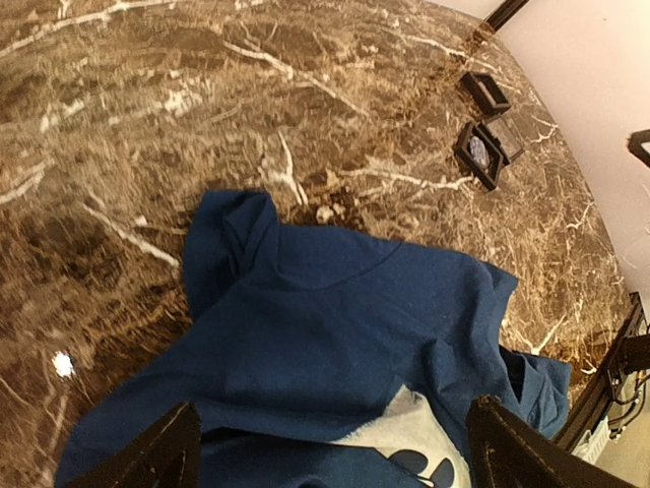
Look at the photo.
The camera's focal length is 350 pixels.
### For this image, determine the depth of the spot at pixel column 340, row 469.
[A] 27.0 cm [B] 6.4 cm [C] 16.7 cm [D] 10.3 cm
C

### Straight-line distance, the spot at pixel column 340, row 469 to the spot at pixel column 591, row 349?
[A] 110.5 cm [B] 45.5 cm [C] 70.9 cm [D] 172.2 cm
B

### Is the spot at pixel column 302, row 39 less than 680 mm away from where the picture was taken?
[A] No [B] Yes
B

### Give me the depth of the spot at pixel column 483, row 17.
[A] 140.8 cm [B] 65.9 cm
B

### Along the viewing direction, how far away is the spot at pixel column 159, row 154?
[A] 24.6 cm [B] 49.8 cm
A

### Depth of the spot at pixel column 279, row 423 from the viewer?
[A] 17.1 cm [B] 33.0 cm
A

